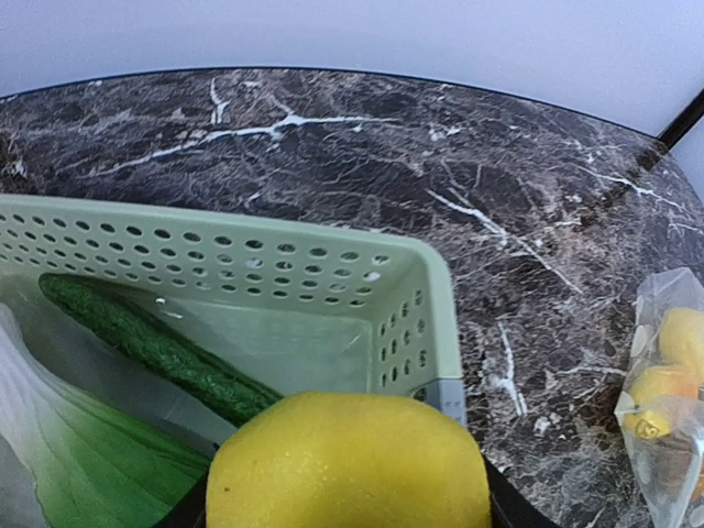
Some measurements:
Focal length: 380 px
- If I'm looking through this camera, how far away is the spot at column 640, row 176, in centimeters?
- 44 cm.
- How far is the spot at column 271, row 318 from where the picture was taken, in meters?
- 0.22 m.
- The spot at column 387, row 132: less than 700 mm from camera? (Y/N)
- Y.
